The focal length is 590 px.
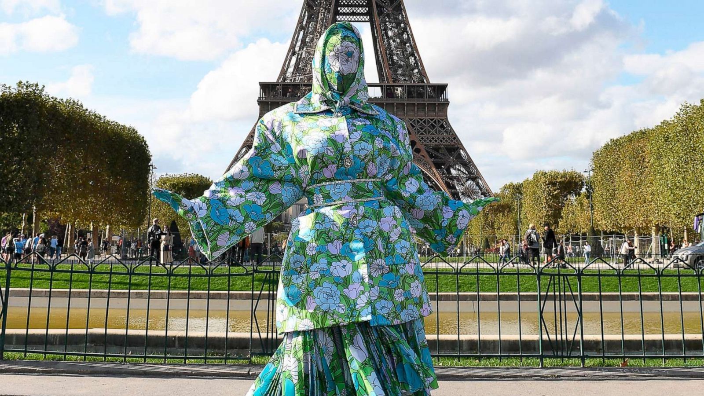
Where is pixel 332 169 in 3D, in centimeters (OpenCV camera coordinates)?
(-8, -12, 259)

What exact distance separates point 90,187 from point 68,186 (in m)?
1.48

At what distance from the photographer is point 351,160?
2.60 metres

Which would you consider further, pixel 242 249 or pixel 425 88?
pixel 425 88

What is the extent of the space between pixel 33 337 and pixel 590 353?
5239 mm

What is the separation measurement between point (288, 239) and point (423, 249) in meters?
26.4

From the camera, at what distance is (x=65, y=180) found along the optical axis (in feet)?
84.3

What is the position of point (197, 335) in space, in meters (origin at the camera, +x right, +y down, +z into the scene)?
(-1.45, 1.29, 5.56)

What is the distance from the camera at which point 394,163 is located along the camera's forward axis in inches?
109

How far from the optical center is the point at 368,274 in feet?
8.09

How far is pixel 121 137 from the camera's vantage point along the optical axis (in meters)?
28.9

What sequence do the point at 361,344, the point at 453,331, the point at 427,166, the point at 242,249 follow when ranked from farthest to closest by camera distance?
the point at 427,166, the point at 242,249, the point at 453,331, the point at 361,344

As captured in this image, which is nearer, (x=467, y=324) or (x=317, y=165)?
(x=317, y=165)

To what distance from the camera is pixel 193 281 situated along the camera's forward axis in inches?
502

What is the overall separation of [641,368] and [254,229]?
3.70 meters

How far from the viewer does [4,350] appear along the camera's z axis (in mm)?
5082

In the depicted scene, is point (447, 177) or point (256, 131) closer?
point (256, 131)

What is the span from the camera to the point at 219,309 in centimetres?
990

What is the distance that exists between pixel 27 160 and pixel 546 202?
3357 centimetres

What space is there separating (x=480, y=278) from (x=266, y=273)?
8806 mm

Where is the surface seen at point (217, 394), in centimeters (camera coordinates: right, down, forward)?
(-90, 131, 394)

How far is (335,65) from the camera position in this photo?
272 cm

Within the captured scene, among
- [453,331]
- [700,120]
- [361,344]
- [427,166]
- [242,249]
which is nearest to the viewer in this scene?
[361,344]
